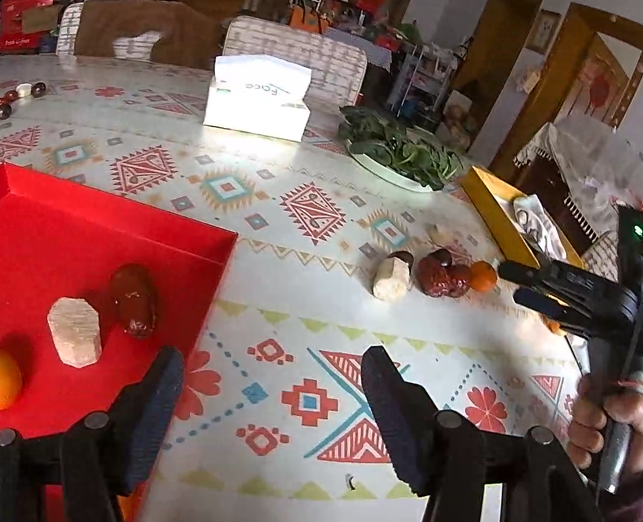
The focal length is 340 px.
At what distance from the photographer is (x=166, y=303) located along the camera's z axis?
205mm

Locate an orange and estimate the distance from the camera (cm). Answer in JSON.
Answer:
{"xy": [482, 276], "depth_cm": 34.4}

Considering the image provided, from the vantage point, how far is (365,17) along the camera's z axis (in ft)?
8.258

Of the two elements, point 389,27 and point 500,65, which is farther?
point 500,65

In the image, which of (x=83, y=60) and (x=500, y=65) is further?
(x=500, y=65)

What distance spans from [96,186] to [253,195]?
157 millimetres

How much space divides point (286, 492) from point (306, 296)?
147 millimetres

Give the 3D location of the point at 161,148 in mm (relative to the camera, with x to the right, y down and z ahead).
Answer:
(-177, -128, 337)

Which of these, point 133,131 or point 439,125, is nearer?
point 133,131

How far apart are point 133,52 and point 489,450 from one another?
3.309 feet

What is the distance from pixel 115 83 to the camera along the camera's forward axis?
0.440 meters

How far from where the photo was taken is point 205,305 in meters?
0.218

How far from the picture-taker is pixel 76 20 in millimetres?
573

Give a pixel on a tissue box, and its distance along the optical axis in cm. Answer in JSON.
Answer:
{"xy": [256, 99], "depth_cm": 39.7}

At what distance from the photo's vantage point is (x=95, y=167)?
0.277m

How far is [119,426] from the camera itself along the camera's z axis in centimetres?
6.4

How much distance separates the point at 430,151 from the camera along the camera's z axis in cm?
47.9

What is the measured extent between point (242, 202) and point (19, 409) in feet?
0.852

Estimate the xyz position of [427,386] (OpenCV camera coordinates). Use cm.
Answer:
(8.4, 9.6, 24.2)

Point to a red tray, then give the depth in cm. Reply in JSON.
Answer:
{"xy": [65, 234], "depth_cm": 20.6}

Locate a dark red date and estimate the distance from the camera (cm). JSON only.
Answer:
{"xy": [132, 298], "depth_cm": 17.3}

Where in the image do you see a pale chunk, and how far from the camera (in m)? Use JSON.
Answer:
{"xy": [392, 278], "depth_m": 0.275}
